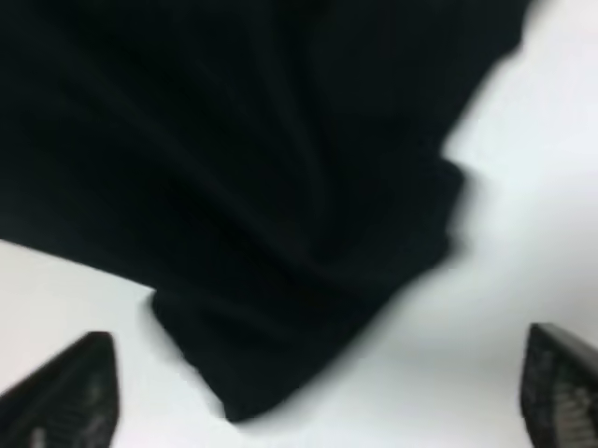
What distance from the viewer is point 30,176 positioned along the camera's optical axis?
10.55 inches

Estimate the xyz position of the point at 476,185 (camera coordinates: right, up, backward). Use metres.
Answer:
(0.089, 0.020, -0.292)

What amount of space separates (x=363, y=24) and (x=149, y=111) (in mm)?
107

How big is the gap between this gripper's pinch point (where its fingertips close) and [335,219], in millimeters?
174

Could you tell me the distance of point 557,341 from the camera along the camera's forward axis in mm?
107

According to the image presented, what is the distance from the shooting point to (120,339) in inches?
11.91

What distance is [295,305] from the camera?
0.308m

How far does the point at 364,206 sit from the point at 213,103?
0.291ft

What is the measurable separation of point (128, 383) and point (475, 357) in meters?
0.194

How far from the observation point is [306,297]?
30.8cm

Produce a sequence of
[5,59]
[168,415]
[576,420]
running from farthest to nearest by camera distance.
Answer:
[168,415] > [5,59] > [576,420]

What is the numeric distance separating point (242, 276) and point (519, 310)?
0.155m

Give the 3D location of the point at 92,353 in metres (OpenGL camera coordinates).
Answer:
(-0.038, -0.024, -0.105)

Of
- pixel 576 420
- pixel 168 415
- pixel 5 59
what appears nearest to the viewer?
pixel 576 420

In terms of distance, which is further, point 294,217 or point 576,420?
point 294,217

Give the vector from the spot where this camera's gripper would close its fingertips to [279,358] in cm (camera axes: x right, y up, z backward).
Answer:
(-1.4, -4.4, -19.3)

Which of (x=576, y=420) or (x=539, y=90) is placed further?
(x=539, y=90)

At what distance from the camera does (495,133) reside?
28.4 centimetres

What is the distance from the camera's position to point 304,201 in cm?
29.1

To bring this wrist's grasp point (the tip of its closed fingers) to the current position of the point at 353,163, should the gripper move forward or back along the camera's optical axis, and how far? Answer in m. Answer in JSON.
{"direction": "forward", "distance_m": 0.156}

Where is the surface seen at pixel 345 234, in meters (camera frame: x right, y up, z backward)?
(0.023, -0.005, -0.295)

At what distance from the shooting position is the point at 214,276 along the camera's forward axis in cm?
29.4

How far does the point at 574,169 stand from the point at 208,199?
187 millimetres

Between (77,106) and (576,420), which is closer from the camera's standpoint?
(576,420)

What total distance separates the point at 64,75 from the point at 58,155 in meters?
0.037

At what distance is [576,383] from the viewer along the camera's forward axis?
99 mm

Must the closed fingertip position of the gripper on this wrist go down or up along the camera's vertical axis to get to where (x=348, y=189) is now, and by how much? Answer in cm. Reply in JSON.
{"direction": "up", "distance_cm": 4.7}
